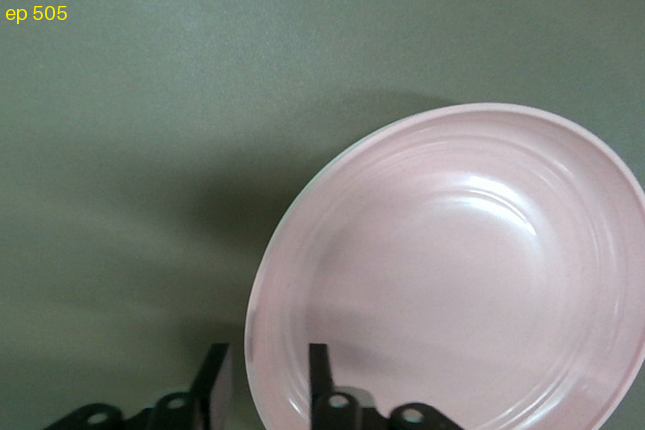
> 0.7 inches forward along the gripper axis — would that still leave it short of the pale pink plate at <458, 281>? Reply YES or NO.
YES
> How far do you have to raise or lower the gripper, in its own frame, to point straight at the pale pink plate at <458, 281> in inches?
Up by 0.9 inches
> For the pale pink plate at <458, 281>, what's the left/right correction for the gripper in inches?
Right by 3.5 inches
